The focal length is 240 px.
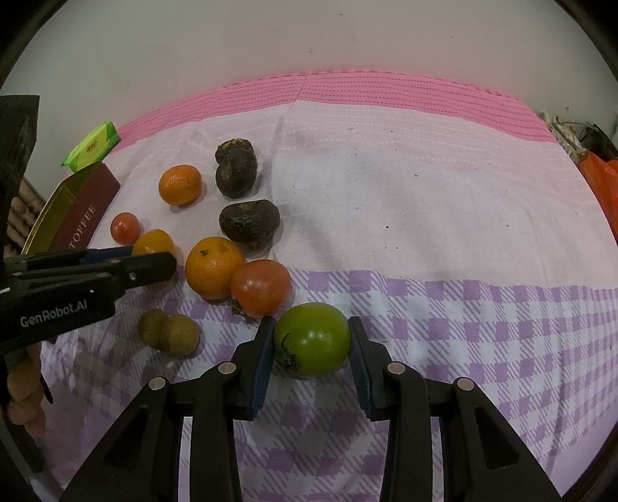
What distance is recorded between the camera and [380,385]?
0.07 meters

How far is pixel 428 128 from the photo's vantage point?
0.22 metres

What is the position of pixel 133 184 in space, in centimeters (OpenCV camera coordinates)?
(-22.3, -9.7, 22.9)

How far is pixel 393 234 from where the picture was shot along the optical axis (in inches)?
6.08

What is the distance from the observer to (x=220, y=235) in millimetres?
170

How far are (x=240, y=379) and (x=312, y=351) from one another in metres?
0.03

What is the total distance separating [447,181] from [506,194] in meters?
0.07

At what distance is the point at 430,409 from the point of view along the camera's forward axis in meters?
0.06

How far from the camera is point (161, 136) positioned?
0.945 feet

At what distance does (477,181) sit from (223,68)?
465 millimetres

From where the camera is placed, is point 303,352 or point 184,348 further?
point 184,348

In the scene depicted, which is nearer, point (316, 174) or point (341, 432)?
point (341, 432)

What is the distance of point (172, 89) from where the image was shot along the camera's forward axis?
0.35 meters

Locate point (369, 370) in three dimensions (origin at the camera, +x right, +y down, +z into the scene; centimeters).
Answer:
(2.1, 3.9, 7.7)

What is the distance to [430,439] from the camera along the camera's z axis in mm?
44

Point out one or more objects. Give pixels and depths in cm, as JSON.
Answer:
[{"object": "white cloth", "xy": [386, 185], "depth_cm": 17.6}, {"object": "red tomato", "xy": [261, 287], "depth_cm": 11.8}, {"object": "green tomato", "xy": [312, 339], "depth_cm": 9.6}]

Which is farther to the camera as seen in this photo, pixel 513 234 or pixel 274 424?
pixel 513 234

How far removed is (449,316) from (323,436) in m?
0.10
